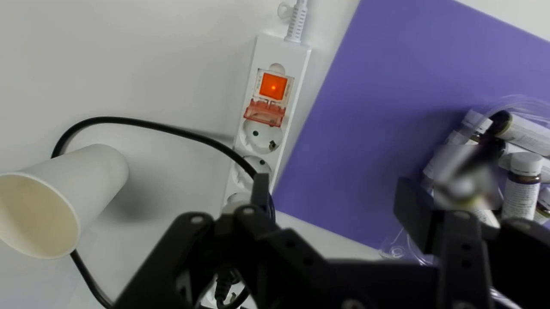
Q: I want to know how far the white power strip is from the camera. Report lengths in centimeters. No need to be exact. Format: JSON
A: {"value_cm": 27}
Q: The small orange button: how wide? Report lengths in centimeters. No need to be exact. Format: JSON
A: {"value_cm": 2}
